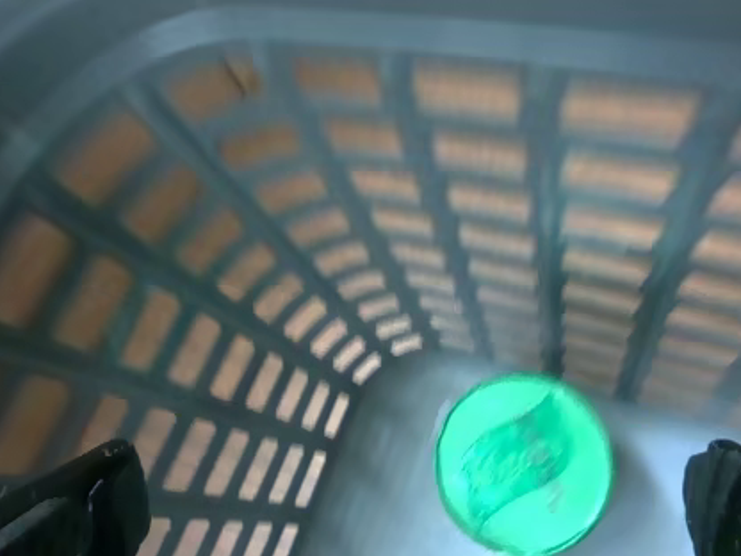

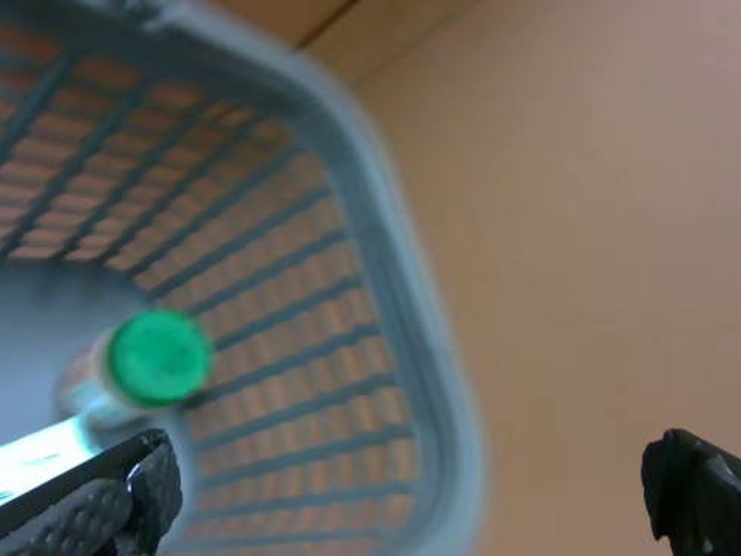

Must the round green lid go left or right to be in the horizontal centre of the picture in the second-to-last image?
left

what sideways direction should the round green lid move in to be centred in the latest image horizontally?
right

